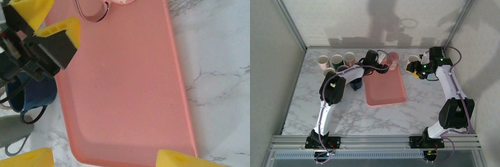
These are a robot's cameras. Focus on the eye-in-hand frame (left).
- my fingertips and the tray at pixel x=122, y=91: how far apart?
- 22.2cm from the fingertips.
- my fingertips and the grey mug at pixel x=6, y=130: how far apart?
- 44.5cm from the fingertips.
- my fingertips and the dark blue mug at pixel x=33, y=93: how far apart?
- 32.1cm from the fingertips.
